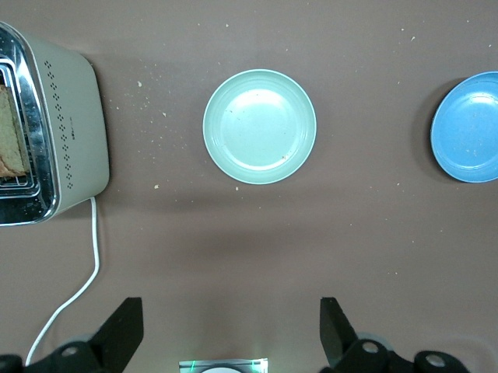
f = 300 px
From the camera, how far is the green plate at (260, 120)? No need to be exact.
Around 542 millimetres

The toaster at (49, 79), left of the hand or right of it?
Left

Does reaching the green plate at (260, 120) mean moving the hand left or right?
Right

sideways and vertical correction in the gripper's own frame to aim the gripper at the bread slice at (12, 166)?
278 millimetres left; 72 millimetres up

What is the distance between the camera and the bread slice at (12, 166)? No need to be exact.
Around 360 millimetres

